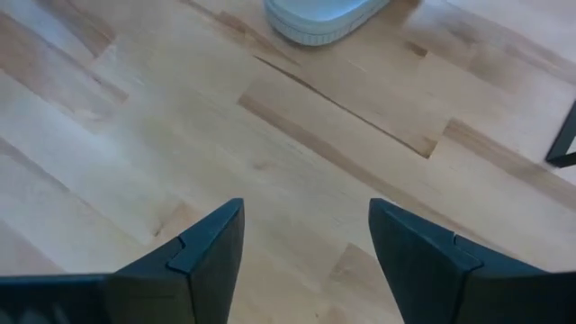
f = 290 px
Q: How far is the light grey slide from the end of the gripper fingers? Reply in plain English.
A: 17.3 cm from the fingertips.
